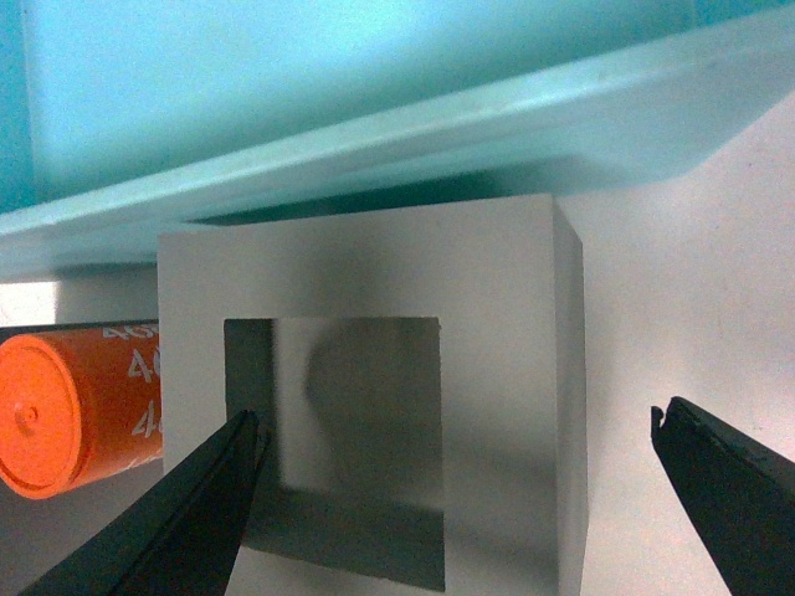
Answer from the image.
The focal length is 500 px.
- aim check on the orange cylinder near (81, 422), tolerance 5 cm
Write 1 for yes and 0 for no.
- 0
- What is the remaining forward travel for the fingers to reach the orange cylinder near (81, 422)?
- 0.9 in
